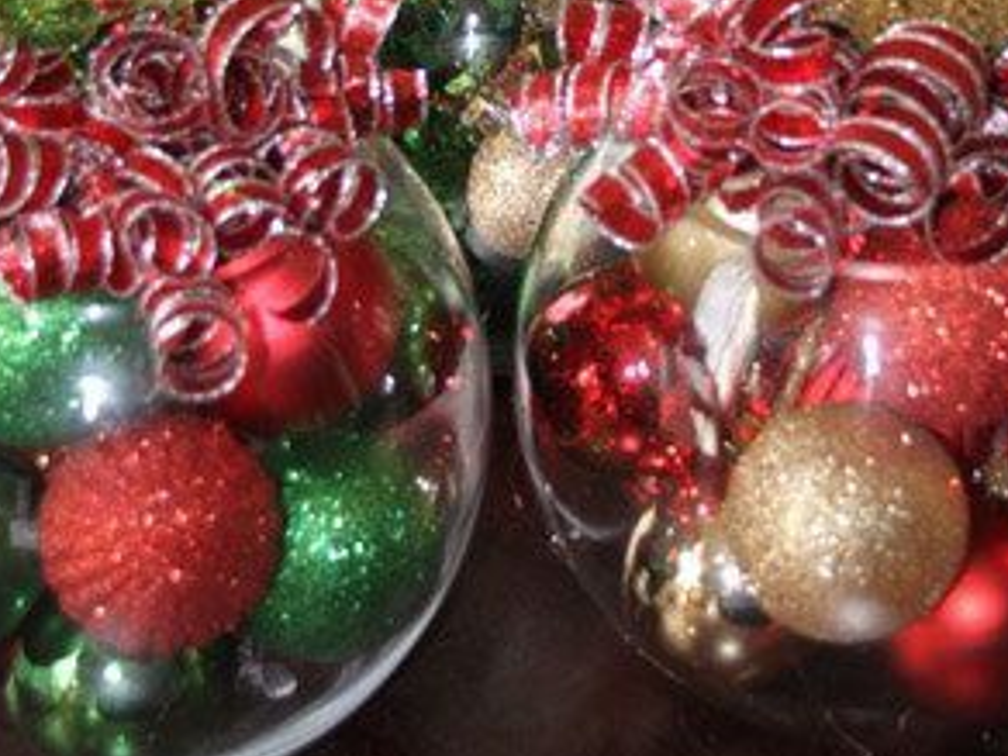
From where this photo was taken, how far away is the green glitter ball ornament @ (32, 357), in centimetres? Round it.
82
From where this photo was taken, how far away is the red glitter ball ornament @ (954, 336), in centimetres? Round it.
83
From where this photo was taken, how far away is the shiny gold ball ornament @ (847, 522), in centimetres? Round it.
82
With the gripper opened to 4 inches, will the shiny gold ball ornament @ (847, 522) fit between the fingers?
Yes.
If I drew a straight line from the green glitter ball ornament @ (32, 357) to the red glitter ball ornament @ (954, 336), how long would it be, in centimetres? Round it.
23
